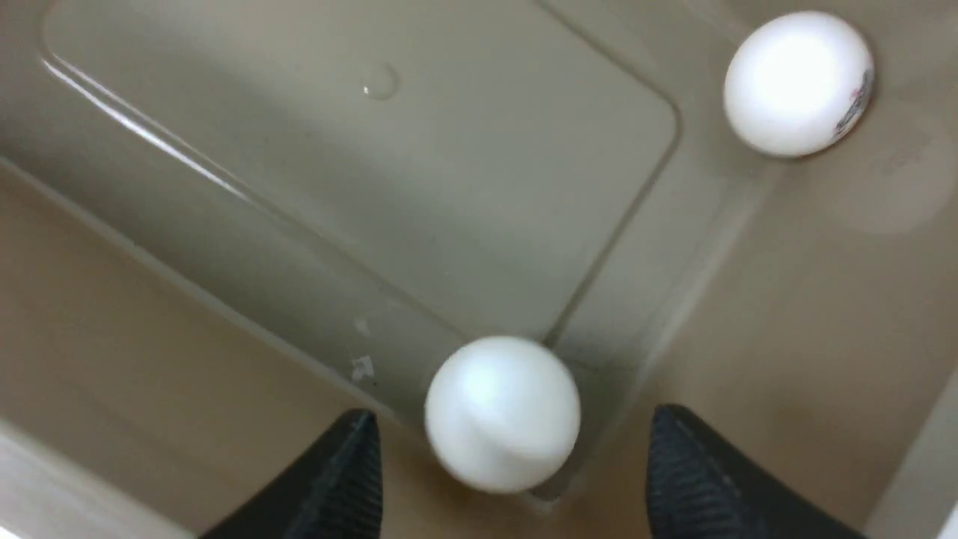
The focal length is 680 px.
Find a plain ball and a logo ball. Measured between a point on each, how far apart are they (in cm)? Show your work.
Plain ball: pixel (501, 414), depth: about 17.0 cm
Logo ball: pixel (798, 81), depth: about 18.4 cm
Offset across the image: about 11.8 cm
Depth offset = 18.4 - 17.0 = 1.4 cm
Total distance = sqrt(offset across the image^2 + depth offset^2) = sqrt(11.8^2 + 1.4^2) = 11.9 cm
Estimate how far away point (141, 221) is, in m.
0.194
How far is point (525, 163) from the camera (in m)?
0.210
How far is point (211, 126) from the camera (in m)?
0.197
